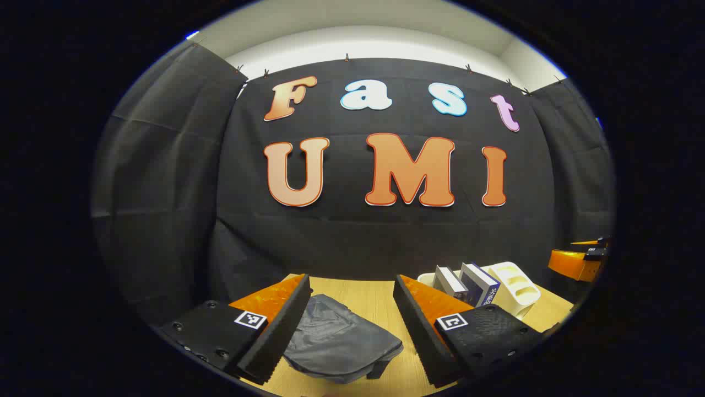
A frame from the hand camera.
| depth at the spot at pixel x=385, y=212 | 69.3 cm |
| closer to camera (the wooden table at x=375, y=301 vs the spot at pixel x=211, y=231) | The wooden table at x=375, y=301 |
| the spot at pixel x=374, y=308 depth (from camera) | 52.1 cm |
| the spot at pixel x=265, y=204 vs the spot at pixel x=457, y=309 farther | The spot at pixel x=265, y=204 |
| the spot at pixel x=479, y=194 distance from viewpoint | 63.7 cm |
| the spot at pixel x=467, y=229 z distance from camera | 65.5 cm |
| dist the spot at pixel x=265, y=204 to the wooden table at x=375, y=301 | 66.6 cm |
